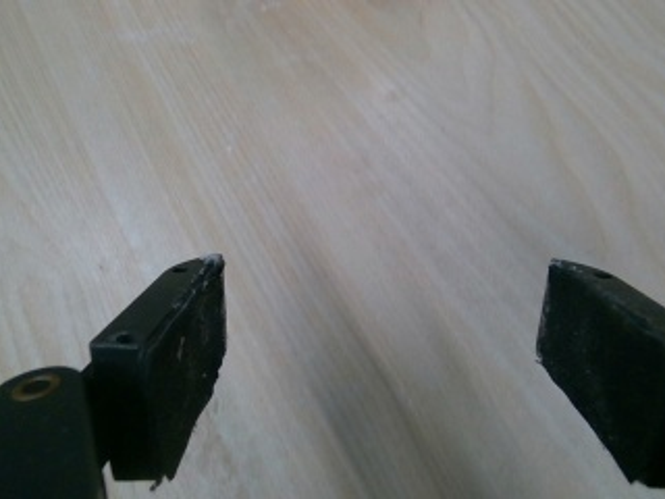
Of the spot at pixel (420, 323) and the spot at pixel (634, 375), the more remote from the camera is the spot at pixel (420, 323).
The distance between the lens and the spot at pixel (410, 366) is 5.5 in.
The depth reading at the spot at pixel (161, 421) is 2.7 in.
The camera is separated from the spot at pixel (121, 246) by 6.1 in.
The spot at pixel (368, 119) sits 6.5 in from the camera.
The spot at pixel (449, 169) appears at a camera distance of 6.2 in.
